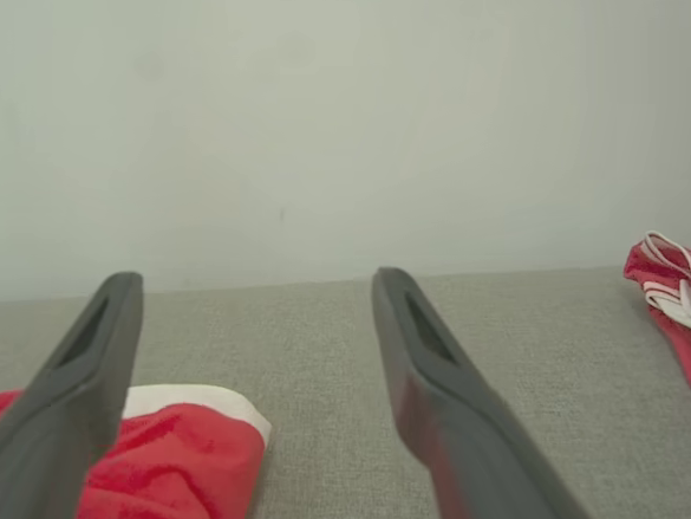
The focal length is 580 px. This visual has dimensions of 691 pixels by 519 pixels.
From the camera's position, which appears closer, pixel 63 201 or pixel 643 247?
pixel 643 247

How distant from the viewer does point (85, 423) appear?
0.264 ft

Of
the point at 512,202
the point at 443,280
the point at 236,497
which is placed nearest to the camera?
the point at 236,497

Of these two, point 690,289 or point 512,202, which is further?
point 512,202

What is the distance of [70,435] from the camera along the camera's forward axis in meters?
0.076

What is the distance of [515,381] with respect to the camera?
0.318 meters

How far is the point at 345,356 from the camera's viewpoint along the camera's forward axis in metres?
0.349

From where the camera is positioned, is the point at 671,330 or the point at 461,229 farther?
the point at 461,229

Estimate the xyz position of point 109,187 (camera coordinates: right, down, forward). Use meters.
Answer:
(-0.252, -0.078, 0.596)

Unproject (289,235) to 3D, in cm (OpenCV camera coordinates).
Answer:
(-5.9, -2.5, 60.7)

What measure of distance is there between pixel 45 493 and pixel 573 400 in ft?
0.926

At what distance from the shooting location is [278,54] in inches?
21.03

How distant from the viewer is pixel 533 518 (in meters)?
0.065

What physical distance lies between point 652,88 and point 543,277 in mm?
220

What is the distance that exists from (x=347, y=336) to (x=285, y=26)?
1.003 ft

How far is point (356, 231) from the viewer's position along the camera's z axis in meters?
0.601

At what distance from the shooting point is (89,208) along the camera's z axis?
607 millimetres

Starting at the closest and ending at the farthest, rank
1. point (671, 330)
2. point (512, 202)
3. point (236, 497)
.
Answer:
point (236, 497) → point (671, 330) → point (512, 202)

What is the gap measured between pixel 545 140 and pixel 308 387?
1.168 feet

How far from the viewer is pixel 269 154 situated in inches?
22.52

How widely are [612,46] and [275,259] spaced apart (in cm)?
36.5

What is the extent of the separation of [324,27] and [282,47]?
41 mm

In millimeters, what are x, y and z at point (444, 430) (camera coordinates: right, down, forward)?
(13, 23, 78)
